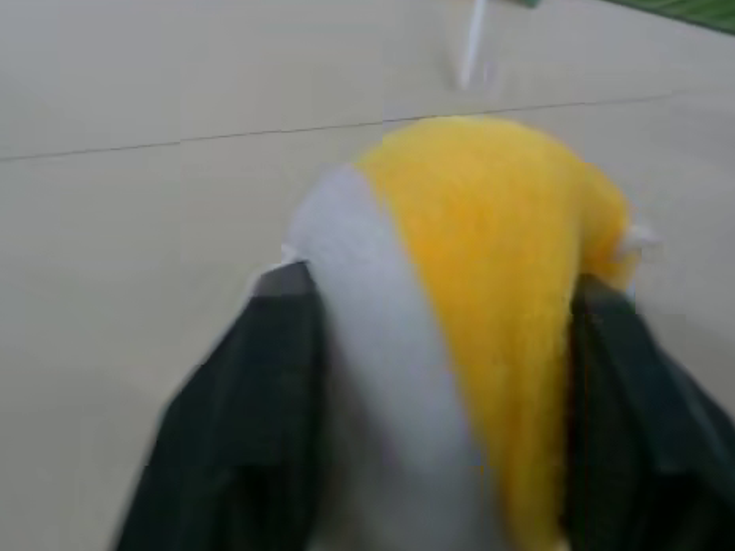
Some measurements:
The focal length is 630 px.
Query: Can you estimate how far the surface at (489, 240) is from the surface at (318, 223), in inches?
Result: 1.0
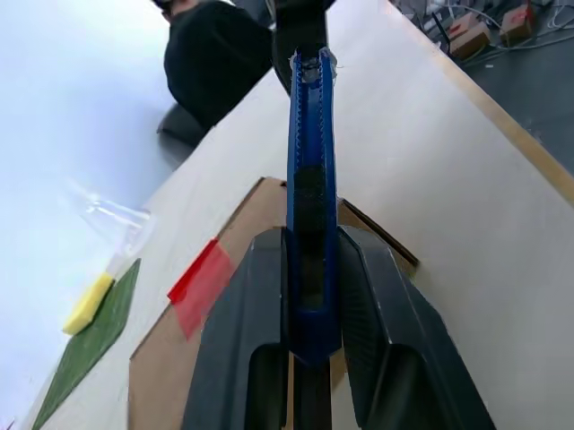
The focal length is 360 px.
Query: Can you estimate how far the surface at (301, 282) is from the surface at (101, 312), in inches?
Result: 26.2
